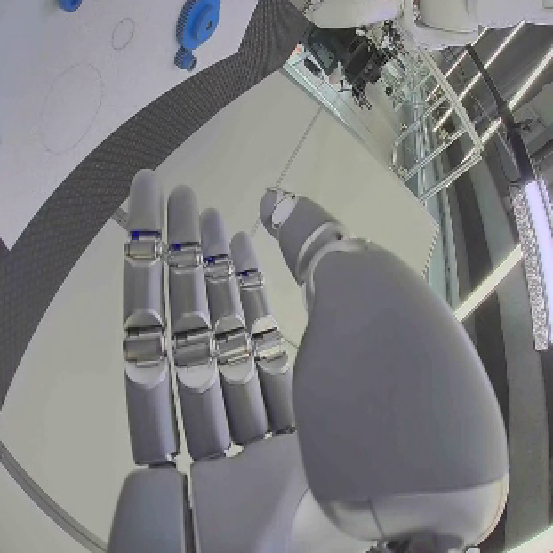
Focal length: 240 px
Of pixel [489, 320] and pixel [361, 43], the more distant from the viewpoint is pixel [489, 320].
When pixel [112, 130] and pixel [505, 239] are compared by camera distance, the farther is pixel [505, 239].
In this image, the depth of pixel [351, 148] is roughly 132 cm.
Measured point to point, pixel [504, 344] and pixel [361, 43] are 264 cm apart.
